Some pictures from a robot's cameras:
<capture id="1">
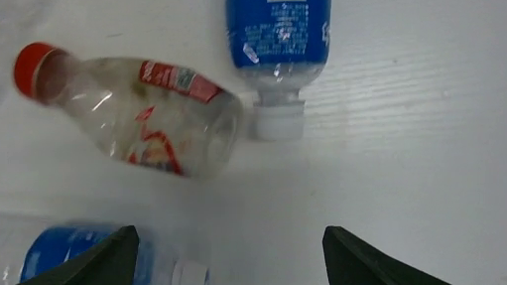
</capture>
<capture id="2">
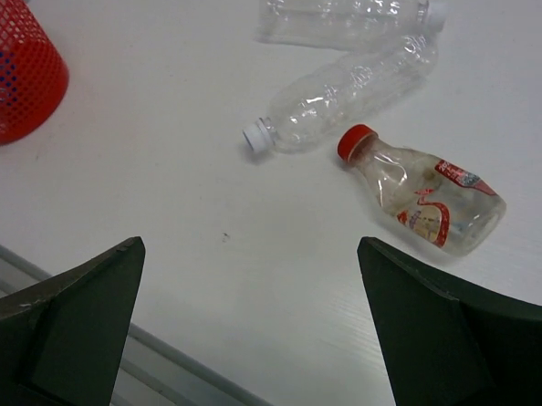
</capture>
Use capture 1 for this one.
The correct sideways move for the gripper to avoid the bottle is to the right.
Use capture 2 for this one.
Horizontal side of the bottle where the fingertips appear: left
